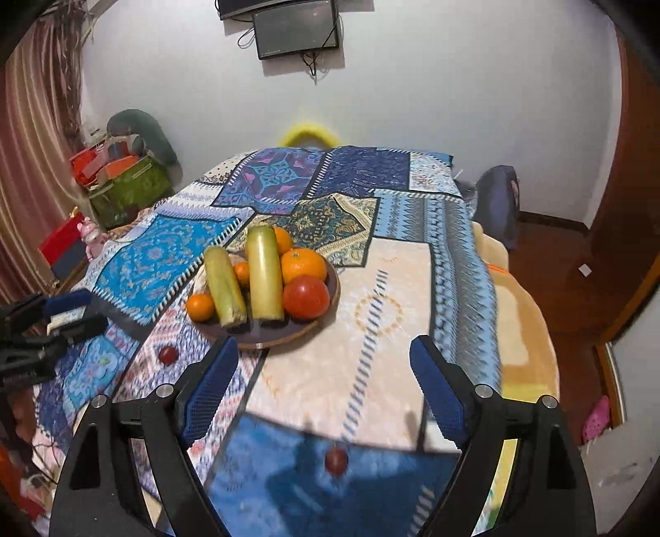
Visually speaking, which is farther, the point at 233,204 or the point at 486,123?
the point at 486,123

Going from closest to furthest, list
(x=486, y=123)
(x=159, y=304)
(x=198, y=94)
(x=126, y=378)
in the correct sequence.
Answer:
(x=126, y=378) < (x=159, y=304) < (x=486, y=123) < (x=198, y=94)

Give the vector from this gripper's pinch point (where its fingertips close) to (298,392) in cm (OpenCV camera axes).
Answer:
(-2.4, 7.9, 9.9)

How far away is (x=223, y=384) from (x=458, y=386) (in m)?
0.084

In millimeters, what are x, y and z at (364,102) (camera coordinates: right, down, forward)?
(212, -848, 1054)

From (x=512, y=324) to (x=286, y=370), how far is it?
273 mm

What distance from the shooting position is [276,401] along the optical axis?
222 millimetres

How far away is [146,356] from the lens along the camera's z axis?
256mm

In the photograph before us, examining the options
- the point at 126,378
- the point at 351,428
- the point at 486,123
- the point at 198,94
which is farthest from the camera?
the point at 198,94

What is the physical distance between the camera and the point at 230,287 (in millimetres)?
271

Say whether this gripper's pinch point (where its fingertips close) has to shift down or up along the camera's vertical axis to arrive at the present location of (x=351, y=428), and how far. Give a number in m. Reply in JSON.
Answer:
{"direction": "down", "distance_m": 0.103}

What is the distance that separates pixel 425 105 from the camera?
3.279ft

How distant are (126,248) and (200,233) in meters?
0.162

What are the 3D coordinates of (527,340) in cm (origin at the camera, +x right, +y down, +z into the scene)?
(26.2, 8.5, 23.9)

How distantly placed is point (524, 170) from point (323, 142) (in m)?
1.220

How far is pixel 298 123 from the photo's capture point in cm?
118.0

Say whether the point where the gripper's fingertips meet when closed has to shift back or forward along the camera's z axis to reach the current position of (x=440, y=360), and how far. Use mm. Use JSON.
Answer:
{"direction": "back", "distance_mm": 46}

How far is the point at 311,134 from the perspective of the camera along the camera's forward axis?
1198 mm

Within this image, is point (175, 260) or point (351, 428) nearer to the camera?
point (351, 428)

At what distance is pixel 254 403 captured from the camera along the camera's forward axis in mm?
220

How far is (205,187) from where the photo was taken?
0.548 meters

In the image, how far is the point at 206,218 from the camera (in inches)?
19.24

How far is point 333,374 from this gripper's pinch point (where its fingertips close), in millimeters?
129

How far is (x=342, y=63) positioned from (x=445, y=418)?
4.462 feet

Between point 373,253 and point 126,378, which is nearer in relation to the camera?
point 126,378

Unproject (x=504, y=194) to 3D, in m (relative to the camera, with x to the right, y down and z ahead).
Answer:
(0.930, -0.400, 1.011)

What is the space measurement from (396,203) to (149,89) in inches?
66.70
